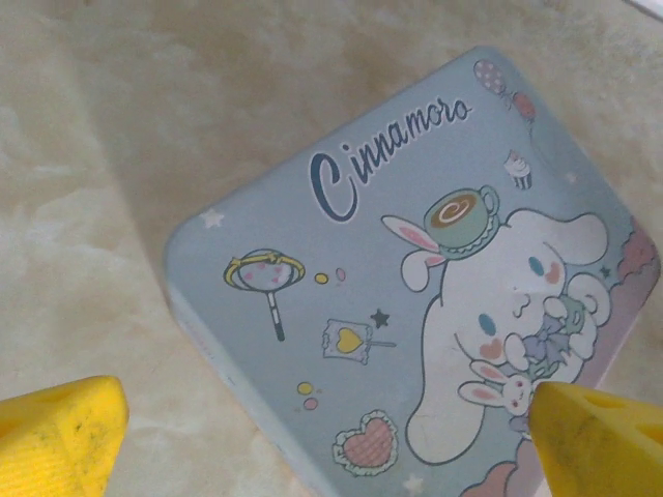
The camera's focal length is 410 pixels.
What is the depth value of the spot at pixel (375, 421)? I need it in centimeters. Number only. 11.3
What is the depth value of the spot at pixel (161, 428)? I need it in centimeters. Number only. 15.8
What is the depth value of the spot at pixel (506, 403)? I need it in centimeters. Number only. 12.9
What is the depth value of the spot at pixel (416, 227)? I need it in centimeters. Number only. 13.7
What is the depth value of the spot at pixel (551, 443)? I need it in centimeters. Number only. 8.7
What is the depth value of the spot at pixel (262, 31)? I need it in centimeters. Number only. 23.3
